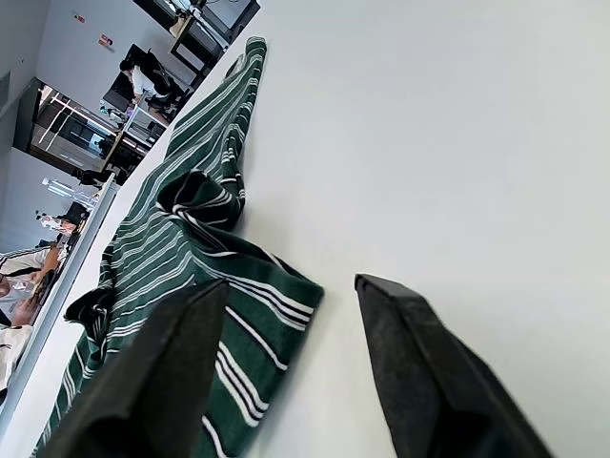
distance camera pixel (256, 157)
230 millimetres.
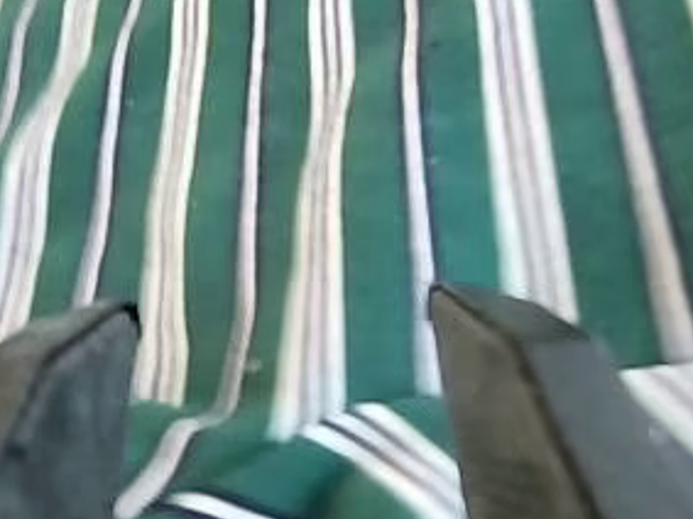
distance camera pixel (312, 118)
176 millimetres.
